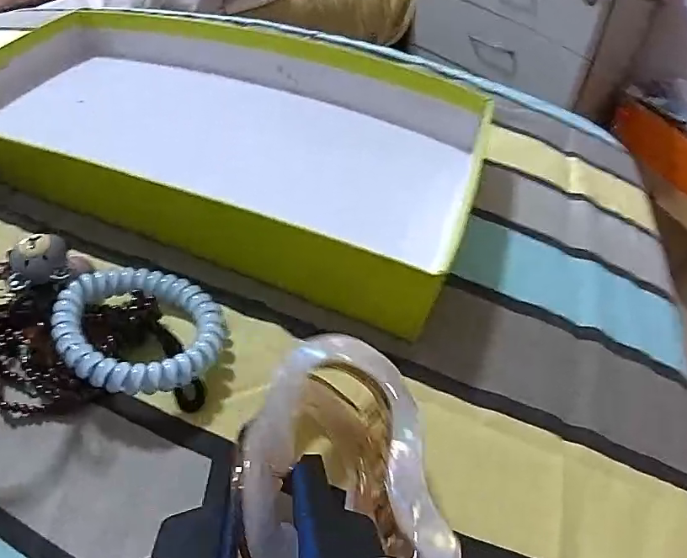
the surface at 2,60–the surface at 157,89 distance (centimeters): 10.5
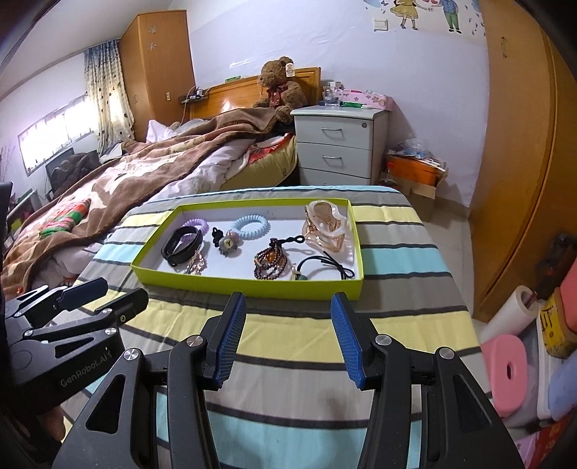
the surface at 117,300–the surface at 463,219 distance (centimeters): 160.8
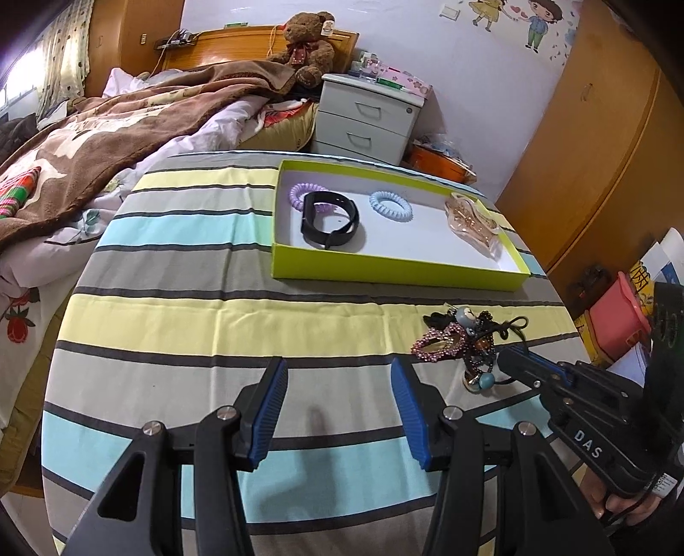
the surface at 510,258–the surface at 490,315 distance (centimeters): 11.2
